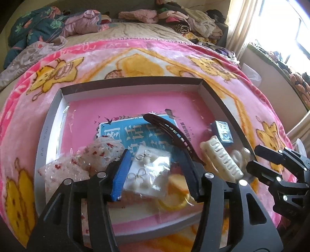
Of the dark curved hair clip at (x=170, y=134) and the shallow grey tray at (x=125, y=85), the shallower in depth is the dark curved hair clip.
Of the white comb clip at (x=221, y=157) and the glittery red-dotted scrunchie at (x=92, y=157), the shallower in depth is the glittery red-dotted scrunchie.
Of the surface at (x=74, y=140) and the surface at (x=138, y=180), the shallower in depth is the surface at (x=138, y=180).
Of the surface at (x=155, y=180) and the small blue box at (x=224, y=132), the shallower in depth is the surface at (x=155, y=180).
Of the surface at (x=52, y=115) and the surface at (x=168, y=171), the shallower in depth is the surface at (x=168, y=171).
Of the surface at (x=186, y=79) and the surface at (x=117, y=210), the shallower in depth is the surface at (x=117, y=210).
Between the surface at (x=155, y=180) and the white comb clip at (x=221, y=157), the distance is 8.6cm.
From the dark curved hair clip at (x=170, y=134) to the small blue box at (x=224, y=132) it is 9.0cm.
